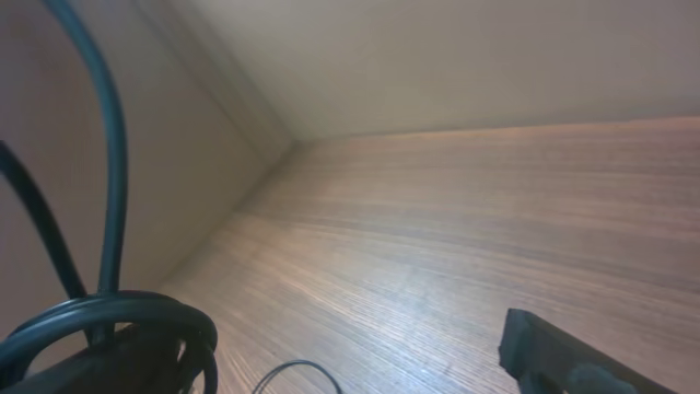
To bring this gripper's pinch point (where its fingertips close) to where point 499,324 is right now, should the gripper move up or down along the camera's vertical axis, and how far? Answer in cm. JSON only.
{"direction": "down", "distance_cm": 9.2}

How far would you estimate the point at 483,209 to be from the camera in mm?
467

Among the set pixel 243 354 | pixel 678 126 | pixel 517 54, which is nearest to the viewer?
pixel 678 126

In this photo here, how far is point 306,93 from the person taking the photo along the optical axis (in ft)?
2.749

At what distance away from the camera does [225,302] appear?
0.640m

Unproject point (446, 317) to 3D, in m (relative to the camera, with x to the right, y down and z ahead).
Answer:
(0.109, 0.132, 0.385)

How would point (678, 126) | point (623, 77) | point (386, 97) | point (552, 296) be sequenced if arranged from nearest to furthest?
point (552, 296)
point (678, 126)
point (623, 77)
point (386, 97)

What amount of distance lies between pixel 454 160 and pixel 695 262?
323 millimetres

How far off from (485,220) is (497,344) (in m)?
0.163

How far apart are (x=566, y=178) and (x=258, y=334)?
0.472 metres

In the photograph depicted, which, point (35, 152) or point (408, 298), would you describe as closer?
point (408, 298)

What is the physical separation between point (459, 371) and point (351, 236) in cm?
28.0

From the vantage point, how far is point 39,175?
704 millimetres

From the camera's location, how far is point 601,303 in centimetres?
31.4

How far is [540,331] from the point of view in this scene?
0.079 meters

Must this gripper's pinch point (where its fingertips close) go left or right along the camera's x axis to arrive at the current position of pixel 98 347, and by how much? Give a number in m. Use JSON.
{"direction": "left", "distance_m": 0.047}

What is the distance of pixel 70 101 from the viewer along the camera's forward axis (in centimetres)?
73.0

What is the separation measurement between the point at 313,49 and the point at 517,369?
720mm

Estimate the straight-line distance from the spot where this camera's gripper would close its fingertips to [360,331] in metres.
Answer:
0.365

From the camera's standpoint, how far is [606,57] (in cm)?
42.0

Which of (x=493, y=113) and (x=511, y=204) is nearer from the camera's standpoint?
(x=511, y=204)

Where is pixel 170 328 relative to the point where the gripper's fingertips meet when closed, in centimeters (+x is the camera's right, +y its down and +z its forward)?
(-4.4, -0.2, -0.7)

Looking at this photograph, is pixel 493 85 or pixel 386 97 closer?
pixel 493 85

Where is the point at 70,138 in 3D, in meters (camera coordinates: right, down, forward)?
(-0.575, -0.121, 0.732)

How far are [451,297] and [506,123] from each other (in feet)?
1.060

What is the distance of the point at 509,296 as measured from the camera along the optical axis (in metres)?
0.366

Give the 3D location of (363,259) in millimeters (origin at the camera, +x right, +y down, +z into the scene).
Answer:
(25, 94, 523)
